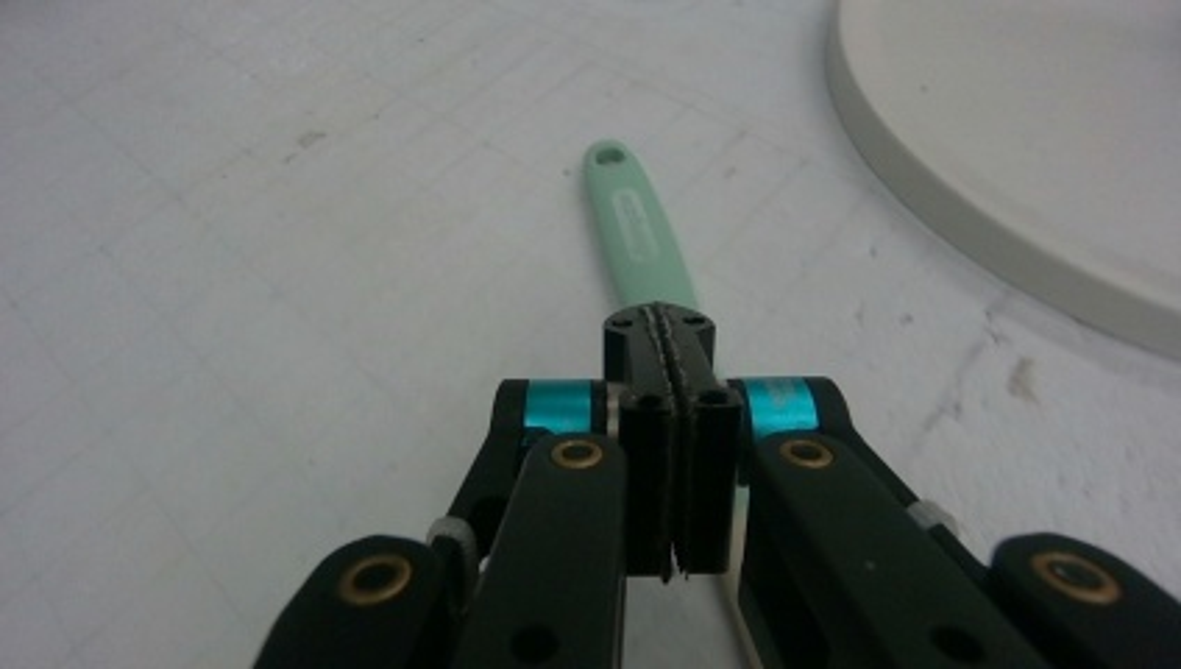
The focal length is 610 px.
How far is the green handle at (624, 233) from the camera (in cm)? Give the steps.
Actual size ≈ 1.8 cm
Edge pixels: (599, 243), (667, 218)
Size in the image = √((667 - 599)² + (243 - 218)²) = 72 px
Distance = focal length · actual size / size in the image = 610 · 1.8 / 72 = 15.2 cm
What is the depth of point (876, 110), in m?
0.157
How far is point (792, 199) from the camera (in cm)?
15.9
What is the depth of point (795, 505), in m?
0.061
